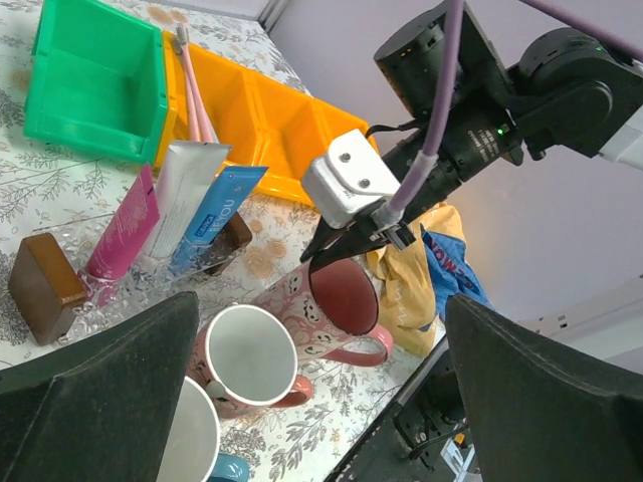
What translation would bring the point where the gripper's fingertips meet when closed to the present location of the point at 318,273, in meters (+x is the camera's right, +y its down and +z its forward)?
(-0.003, 0.011, 0.272)

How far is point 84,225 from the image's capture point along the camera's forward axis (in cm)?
42.0

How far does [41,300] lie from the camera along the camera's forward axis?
31.3cm

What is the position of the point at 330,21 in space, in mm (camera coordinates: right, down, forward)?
(18, -442, 870)

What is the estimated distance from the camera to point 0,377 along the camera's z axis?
0.078 m

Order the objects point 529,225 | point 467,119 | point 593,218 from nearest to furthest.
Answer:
point 467,119, point 593,218, point 529,225

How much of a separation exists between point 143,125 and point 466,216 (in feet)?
1.941

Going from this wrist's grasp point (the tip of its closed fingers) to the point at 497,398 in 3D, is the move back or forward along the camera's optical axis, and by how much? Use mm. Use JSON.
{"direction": "back", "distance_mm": 45}

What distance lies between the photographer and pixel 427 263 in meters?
0.666

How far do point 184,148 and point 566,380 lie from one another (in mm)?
284

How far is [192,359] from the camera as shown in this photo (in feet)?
1.044

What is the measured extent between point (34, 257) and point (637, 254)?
0.811 metres

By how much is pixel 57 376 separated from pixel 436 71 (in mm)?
279

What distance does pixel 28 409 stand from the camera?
0.217 feet

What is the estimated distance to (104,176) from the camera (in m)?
0.466

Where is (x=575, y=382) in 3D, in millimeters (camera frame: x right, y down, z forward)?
(45, 25, 74)

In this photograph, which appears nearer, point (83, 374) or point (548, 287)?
point (83, 374)

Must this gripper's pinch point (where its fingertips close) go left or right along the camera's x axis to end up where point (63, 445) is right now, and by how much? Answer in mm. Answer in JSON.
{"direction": "left", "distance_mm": 45}

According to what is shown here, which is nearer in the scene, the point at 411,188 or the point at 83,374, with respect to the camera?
the point at 83,374

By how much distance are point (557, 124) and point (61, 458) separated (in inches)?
12.25

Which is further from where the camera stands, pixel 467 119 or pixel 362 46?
pixel 362 46

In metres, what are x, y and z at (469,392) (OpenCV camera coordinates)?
(0.043, 0.044, 0.125)

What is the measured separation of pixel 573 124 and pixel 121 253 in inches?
12.78

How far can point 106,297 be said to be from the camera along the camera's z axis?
0.351 meters

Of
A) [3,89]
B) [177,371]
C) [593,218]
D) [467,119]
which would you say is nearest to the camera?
[177,371]

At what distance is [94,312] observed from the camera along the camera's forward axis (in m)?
0.379

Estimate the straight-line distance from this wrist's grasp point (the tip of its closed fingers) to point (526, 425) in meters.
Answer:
0.076
